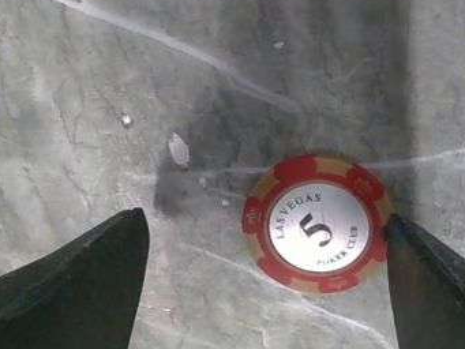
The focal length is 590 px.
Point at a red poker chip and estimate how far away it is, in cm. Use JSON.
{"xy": [317, 211], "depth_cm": 15.2}
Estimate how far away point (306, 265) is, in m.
0.158
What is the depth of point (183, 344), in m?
0.176
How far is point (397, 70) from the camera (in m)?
0.140
